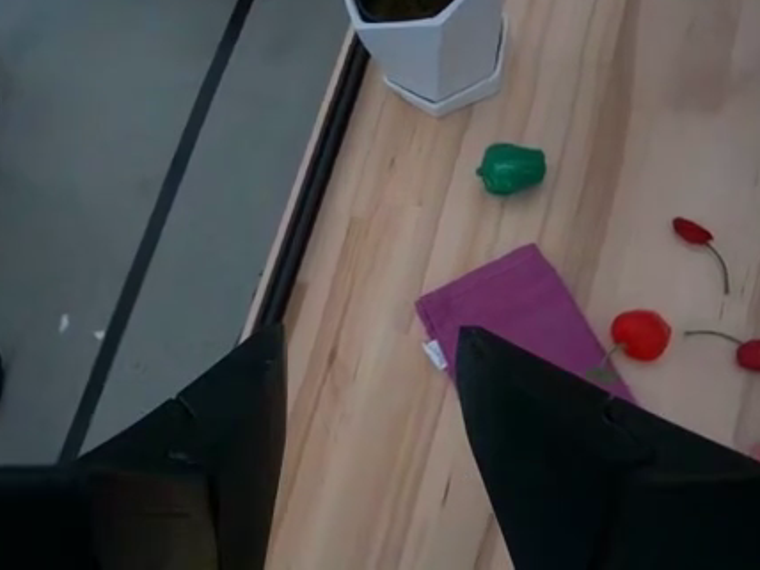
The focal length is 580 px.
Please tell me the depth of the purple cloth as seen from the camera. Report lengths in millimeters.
491 millimetres

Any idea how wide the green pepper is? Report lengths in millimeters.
57 millimetres

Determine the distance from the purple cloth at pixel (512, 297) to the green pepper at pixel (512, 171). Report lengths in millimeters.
109 millimetres

